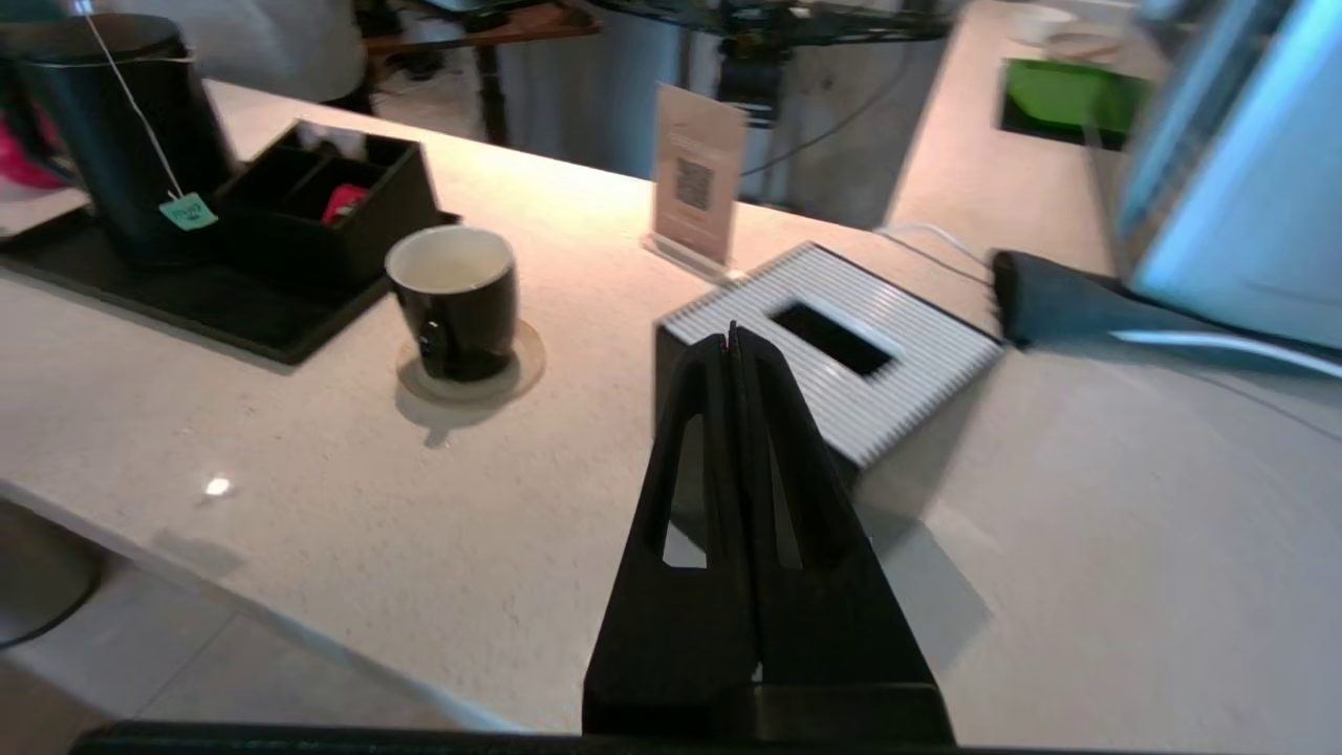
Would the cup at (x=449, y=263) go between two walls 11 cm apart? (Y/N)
Y
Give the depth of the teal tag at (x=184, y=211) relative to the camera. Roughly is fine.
59 cm
